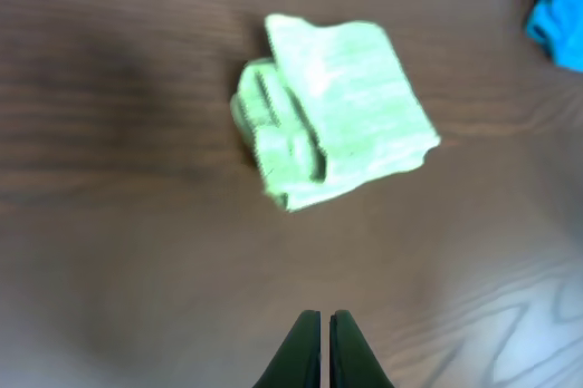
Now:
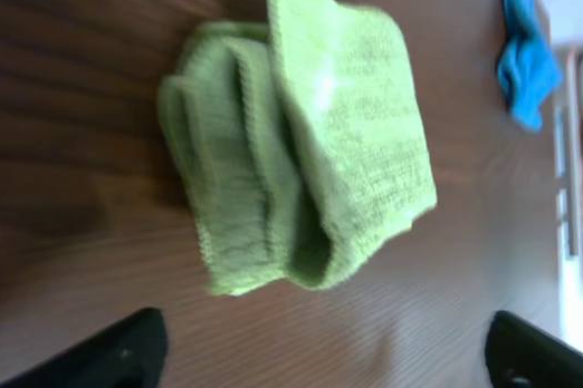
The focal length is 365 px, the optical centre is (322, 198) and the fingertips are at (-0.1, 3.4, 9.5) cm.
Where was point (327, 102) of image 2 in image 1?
[325, 86]
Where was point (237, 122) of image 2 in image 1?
[267, 107]
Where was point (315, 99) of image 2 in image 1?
[313, 86]
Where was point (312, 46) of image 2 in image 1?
[303, 57]
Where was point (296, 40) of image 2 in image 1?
[291, 56]
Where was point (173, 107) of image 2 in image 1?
[238, 109]
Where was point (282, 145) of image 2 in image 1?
[295, 114]
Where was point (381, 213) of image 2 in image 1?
[372, 144]
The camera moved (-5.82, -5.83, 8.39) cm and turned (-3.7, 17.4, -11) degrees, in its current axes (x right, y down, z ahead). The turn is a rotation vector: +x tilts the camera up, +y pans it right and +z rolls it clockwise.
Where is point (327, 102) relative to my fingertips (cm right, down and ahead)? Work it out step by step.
Match in image 1: (325, 86)
Lens distortion: small
Without the rotation = (325, 86) rotated by (3.7, -17.4, 11) degrees = (236, 47)
Parallax in x = 236 - 327 = -91 px
Pixels from centre = 236 - 322 = -86 px
Depth = (focal length * move right - pixels from centre * move ahead) / parallax = (365 * (-5.82) - (-86) * 8.39) / (-91) = (-2124.3 - (-721.54)) / (-91) = -1402.76 / (-91) = 15.4 cm
Right of the camera = (x - centre x) * depth / focal length = (327 - 322) * 15.4 / 365 = 0.2 cm
Down from the camera = (y - centre y) * depth / focal length = (102 - 198) * 15.4 / 365 = -4.1 cm
From the fingertips = (right, down, depth) - fingertips = (0.2, -4.1, 15.4) - (-0.1, 3.4, 9.5) = (0.3, -7.5, 5.9) cm
Between the fingers? no
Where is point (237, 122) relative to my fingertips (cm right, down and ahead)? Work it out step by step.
Match in image 1: (267, 107)
Lens distortion: small
Without the rotation = (267, 107) rotated by (3.7, -17.4, 11) degrees = (166, 50)
Parallax in y = 50 - 122 = -72 px
Pixels from centre = 50 - 198 = -148 px
Depth = (focal length * move down - pixels from centre * move ahead) / parallax = (365 * (-5.83) - (-148) * 8.39) / (-72) = (-2127.95 - (-1241.72)) / (-72) = -886.23 / (-72) = 12.3 cm
Right of the camera = (x - centre x) * depth / focal length = (237 - 322) * 12.3 / 365 = -2.9 cm
Down from the camera = (y - centre y) * depth / focal length = (122 - 198) * 12.3 / 365 = -2.6 cm
From the fingertips = (right, down, depth) - fingertips = (-2.9, -2.6, 12.3) - (-0.1, 3.4, 9.5) = (-2.8, -6.0, 2.8) cm
Between the fingers? no
